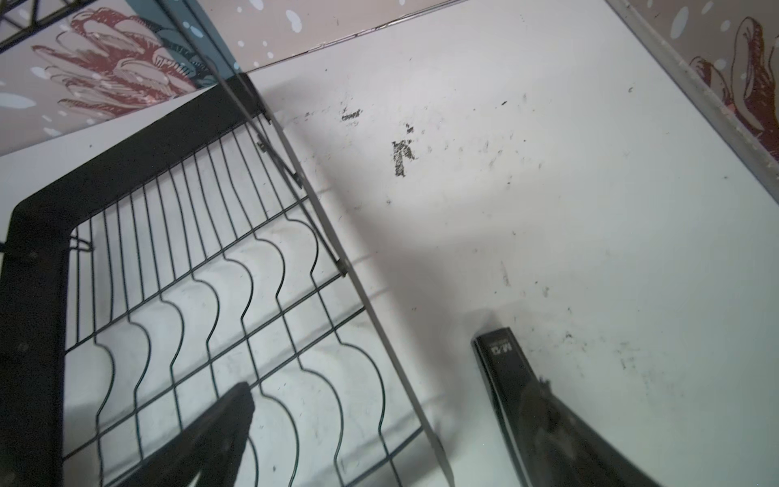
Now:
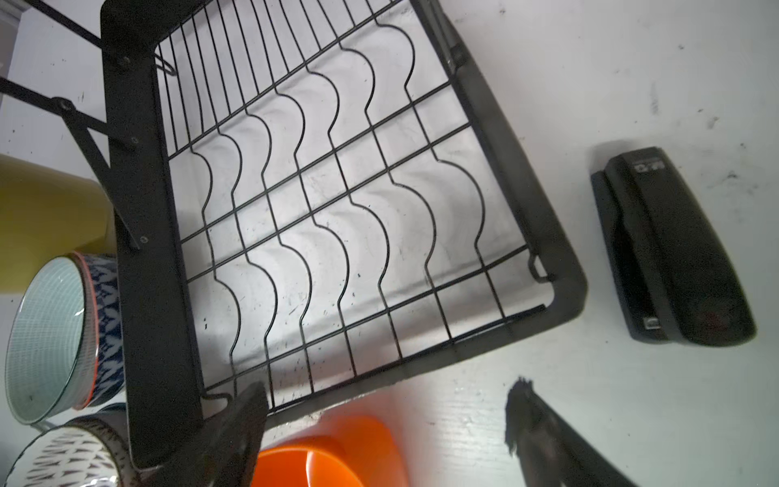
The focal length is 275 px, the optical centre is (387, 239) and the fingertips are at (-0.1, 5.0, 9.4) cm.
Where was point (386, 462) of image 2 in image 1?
out of view
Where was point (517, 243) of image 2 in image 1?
[414, 425]
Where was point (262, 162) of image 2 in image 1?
[172, 352]
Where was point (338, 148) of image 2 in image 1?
[250, 335]
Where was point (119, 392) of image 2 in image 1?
out of view
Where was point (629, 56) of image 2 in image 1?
[482, 239]
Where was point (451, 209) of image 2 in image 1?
[356, 393]
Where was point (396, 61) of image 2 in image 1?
[303, 251]
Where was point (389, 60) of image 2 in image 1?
[297, 250]
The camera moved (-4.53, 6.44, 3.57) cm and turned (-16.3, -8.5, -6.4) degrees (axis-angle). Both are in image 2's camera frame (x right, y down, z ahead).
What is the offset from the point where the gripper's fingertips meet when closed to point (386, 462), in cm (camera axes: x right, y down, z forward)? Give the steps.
Match in image 1: out of view, so can't triangulate
Estimated depth ≈ 17.1 cm
Right of the camera ≈ -0.1 cm
Down from the camera ≈ 13.0 cm
From the fingertips = (right, down, depth) − fingertips = (-0.1, 13.0, 17.1) − (-0.1, 5.0, 9.4) = (0.0, 8.0, 7.7) cm
Between the fingers? no
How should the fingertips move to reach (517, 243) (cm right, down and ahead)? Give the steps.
Match in image 1: (414, 425)
Lens distortion: small, but non-square pixels can throw off triangulation
Estimated depth ≈ 19.3 cm
Right of the camera = (x − centre x) × depth / focal length = (517 − 387) × 19.3 / 275 = 9.1 cm
Down from the camera = (y − centre y) × depth / focal length = (243 − 239) × 19.3 / 275 = 0.3 cm
From the fingertips = (right, down, depth) − fingertips = (9.1, 0.3, 19.3) − (-0.1, 5.0, 9.4) = (9.2, -4.7, 9.9) cm
Between the fingers? no
